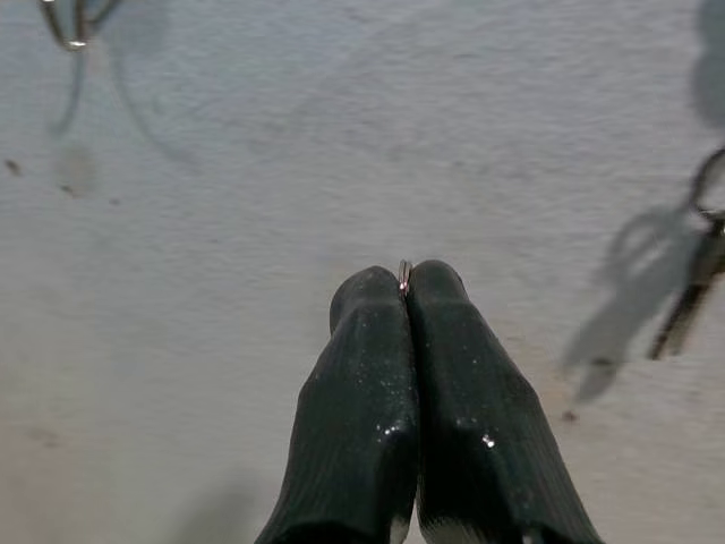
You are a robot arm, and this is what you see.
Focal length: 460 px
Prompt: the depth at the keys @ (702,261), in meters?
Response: approx. 0.135m

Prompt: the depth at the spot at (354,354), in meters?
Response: approx. 0.066m

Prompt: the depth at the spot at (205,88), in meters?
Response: approx. 0.176m

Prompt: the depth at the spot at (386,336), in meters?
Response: approx. 0.070m

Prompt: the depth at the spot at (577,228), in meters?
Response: approx. 0.146m

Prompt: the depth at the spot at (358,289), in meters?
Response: approx. 0.087m

